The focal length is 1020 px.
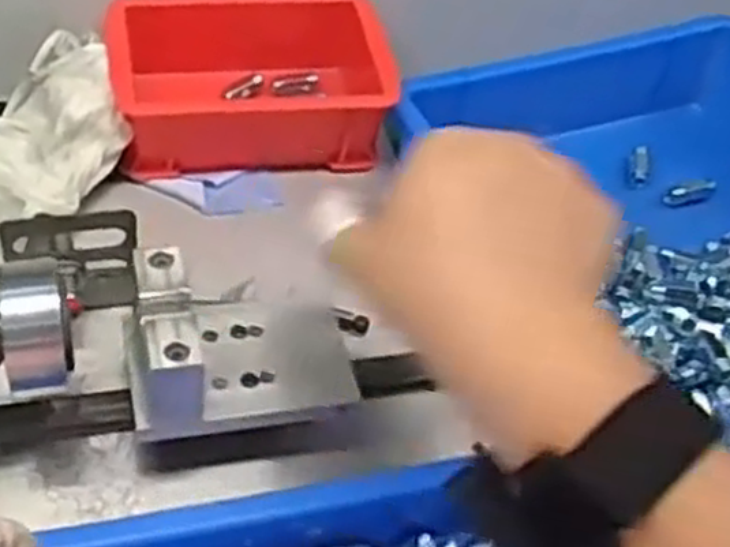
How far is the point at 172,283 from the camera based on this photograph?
40.4 cm

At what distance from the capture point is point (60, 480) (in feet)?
1.38

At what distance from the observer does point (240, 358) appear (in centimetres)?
43.4

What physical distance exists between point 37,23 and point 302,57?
6.27 inches

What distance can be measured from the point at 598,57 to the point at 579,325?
32.8 centimetres

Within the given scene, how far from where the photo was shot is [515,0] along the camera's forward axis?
2.185 feet

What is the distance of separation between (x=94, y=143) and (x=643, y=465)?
328mm

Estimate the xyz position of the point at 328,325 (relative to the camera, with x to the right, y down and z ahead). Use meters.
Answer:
(-0.018, 0.023, 0.451)

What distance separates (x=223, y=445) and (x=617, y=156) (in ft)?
1.07

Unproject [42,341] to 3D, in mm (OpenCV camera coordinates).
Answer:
(-119, 25, 363)

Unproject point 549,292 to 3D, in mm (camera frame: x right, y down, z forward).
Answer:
(57, 6, 335)

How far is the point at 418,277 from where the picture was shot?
35.6cm

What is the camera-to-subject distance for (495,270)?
345mm

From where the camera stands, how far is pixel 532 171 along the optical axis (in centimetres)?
34.5

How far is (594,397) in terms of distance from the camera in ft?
1.05

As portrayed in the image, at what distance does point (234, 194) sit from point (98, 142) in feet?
0.25

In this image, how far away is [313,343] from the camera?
444 mm
